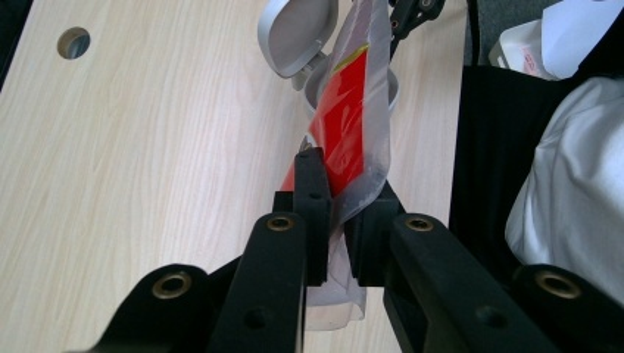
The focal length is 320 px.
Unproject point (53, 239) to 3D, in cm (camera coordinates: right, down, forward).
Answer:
(-31.3, 7.5, 38.4)

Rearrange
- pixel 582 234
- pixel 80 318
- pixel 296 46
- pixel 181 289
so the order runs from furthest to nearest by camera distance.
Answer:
pixel 80 318 > pixel 582 234 > pixel 296 46 > pixel 181 289

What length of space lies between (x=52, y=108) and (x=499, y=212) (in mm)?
603

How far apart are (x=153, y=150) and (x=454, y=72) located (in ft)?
1.234

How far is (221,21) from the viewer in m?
0.421

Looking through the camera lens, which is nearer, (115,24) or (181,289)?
(181,289)

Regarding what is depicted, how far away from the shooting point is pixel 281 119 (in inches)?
15.22

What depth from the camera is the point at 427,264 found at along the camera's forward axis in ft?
0.205

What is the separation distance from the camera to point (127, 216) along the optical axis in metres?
0.381

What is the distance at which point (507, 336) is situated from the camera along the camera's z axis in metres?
0.047

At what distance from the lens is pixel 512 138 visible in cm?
41.9

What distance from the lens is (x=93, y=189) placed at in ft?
1.286

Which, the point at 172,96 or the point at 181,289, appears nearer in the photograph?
the point at 181,289

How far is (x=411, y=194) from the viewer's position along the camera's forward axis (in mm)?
356

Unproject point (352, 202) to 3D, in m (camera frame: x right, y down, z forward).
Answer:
(0.011, 0.007, 0.088)

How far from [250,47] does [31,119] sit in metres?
0.306

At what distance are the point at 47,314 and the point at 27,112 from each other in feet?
0.857
